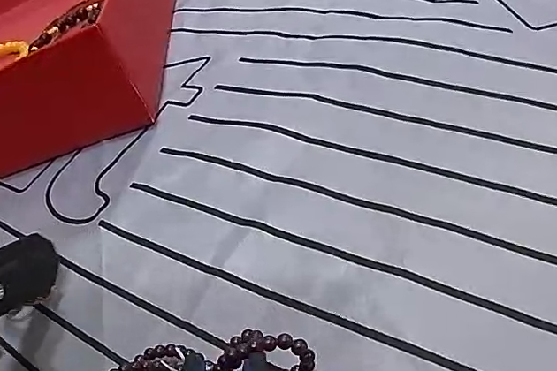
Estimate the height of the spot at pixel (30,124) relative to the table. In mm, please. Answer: 23
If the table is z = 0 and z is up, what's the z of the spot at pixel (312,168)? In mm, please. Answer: 0
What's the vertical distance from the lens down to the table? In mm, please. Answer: 123
